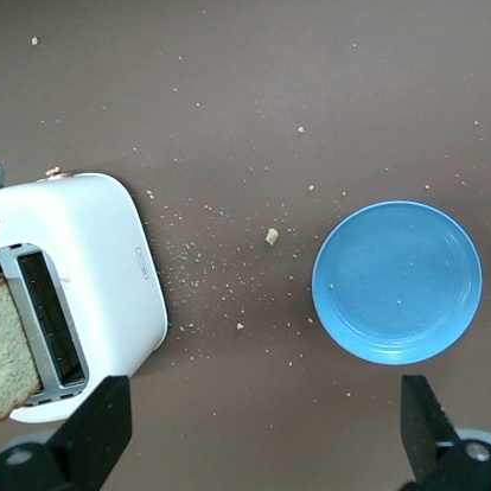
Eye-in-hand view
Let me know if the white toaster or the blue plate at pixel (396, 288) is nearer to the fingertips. the white toaster
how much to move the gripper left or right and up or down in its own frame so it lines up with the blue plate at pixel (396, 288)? right: 13.0 cm and down: 6.5 cm
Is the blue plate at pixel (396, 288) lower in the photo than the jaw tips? no
